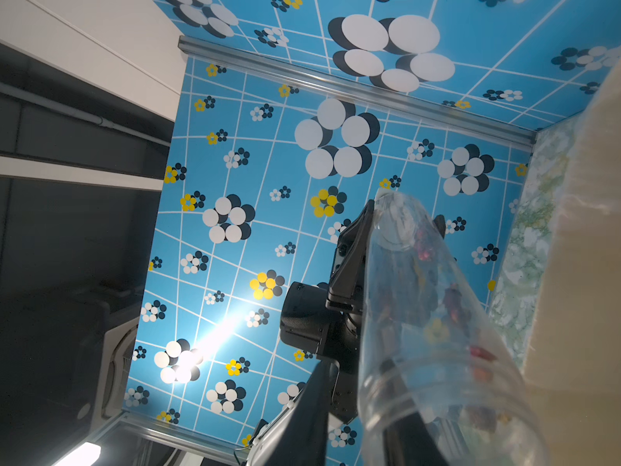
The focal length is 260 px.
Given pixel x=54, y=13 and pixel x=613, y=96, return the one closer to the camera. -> pixel x=613, y=96
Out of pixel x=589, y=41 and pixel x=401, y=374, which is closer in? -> pixel x=401, y=374
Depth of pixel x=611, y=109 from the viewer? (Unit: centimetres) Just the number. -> 9.9
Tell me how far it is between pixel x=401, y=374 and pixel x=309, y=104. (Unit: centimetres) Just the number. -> 71.9
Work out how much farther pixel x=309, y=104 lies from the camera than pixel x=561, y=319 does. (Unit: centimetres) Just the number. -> 58.7
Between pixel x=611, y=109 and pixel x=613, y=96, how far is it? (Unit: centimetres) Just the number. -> 0.5
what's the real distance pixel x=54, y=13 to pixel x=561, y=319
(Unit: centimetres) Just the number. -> 223.2
